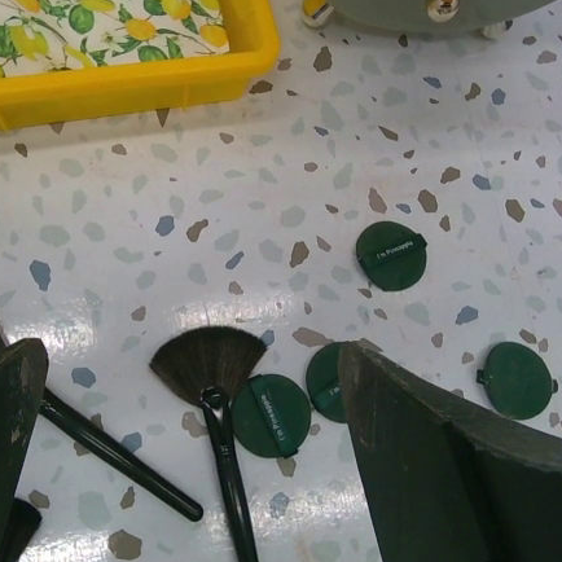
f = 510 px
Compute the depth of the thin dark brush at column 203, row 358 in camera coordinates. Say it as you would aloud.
Thirty-two centimetres
